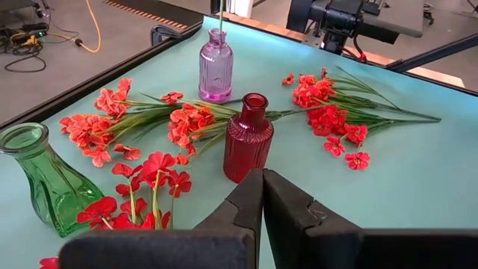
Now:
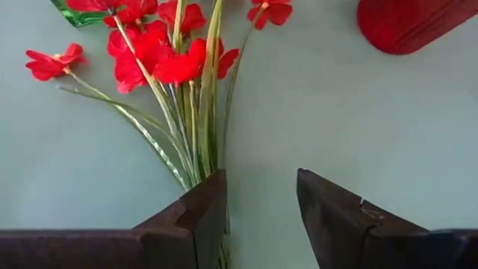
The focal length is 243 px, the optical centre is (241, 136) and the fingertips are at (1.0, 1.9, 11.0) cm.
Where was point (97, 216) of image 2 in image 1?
out of view
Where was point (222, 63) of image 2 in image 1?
[163, 221]
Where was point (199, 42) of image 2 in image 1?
[150, 215]
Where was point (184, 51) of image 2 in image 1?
[139, 223]
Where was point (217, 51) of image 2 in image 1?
[159, 216]
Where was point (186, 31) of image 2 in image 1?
[138, 213]
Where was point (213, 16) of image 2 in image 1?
[154, 201]
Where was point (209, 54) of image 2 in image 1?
[156, 218]
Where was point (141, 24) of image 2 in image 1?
[110, 218]
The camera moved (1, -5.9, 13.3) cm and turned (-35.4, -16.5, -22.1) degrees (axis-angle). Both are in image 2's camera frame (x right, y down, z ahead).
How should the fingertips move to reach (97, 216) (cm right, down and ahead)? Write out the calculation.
In image 1: out of view, so can't triangulate
Estimated depth ≈ 14.9 cm
Right of the camera = (x - centre x) * depth / focal length = (97 - 241) * 14.9 / 243 = -8.8 cm
Down from the camera = (y - centre y) * depth / focal length = (216 - 136) * 14.9 / 243 = 4.9 cm
Offset = (right, down, depth) - fingertips = (-8.8, 4.9, 14.9) - (1.0, 1.9, 11.0) = (-9.8, 3.0, 3.9) cm
Between the fingers? no
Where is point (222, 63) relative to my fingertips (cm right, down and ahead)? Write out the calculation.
In image 1: (163, 221)
Lens distortion: small
Without the rotation = (163, 221) rotated by (35.4, 16.5, 22.1) degrees = (240, 47)
Disparity in x = 240 - 222 = 18 px
Pixels from centre = 240 - 241 = -1 px
Depth = (focal length * move right - pixels from centre * move ahead) / disparity = (243 * 1 - (-1) * 13.3) / 18 = (243 - (-13.3)) / 18 = 256.3 / 18 = 14.2 cm
Right of the camera = (x - centre x) * depth / focal length = (222 - 241) * 14.2 / 243 = -1.1 cm
Down from the camera = (y - centre y) * depth / focal length = (63 - 136) * 14.2 / 243 = -4.3 cm
Offset = (right, down, depth) - fingertips = (-1.1, -4.3, 14.2) - (1.0, 1.9, 11.0) = (-2.1, -6.2, 3.2) cm
Between the fingers? no
